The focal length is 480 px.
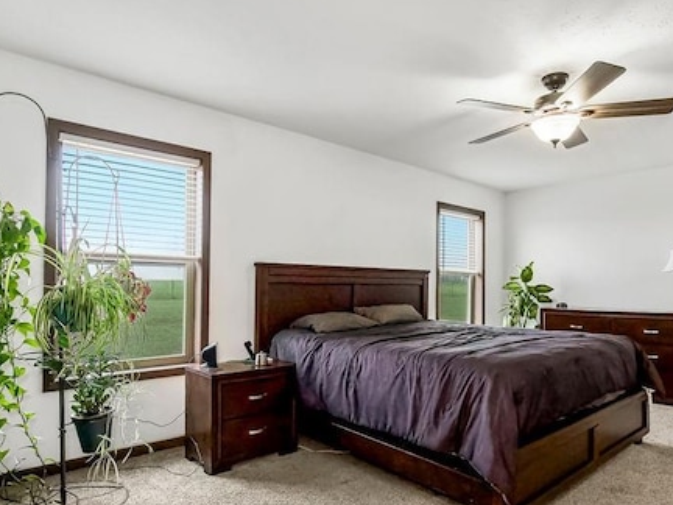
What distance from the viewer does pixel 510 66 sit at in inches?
114

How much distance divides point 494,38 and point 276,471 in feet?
9.14

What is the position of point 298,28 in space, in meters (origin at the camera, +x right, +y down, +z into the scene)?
(-0.19, -1.16, 2.62)

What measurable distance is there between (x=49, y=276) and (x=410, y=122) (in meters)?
2.80

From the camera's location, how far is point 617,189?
17.8 feet

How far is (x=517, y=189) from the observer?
6.36 m

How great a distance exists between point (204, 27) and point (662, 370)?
4827 mm

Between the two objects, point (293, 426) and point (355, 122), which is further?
point (355, 122)

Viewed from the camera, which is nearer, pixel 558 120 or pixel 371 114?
pixel 558 120

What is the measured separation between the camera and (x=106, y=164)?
336 centimetres

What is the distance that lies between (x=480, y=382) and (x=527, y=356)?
43 cm

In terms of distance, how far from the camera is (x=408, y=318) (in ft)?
14.5

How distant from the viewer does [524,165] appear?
5.18 meters

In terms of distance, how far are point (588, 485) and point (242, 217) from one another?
9.88 ft

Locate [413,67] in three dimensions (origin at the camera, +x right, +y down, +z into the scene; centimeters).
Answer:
(48, -112, 299)

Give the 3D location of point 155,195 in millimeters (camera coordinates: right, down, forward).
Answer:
(-1283, -396, 3552)

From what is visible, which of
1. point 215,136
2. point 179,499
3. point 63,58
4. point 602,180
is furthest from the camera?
point 602,180

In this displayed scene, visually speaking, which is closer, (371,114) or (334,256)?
(371,114)

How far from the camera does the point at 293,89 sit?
11.1 feet

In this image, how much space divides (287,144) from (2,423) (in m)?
2.81

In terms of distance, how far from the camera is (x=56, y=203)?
10.2 ft

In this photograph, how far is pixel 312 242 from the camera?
14.3 feet

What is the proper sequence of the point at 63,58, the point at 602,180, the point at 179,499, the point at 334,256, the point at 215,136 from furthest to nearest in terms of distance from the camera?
1. the point at 602,180
2. the point at 334,256
3. the point at 215,136
4. the point at 63,58
5. the point at 179,499
